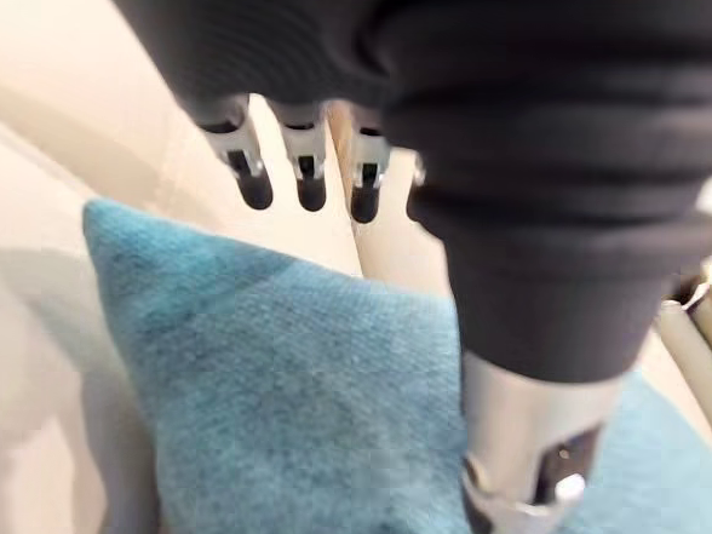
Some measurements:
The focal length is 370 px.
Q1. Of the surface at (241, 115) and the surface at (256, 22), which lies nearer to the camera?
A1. the surface at (256, 22)

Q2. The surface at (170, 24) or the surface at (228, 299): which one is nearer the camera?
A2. the surface at (170, 24)

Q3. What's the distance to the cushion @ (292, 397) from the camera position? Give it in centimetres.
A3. approx. 8.9 centimeters

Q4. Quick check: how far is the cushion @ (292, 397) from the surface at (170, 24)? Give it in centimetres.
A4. approx. 8.0 centimeters

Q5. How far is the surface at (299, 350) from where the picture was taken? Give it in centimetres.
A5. approx. 9.7 centimeters

